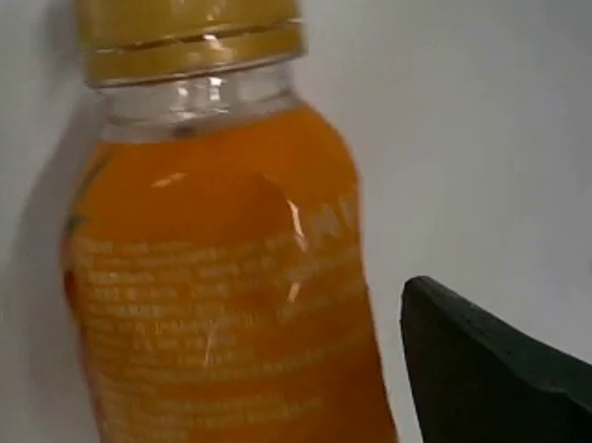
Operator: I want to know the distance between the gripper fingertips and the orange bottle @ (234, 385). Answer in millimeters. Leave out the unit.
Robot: 38
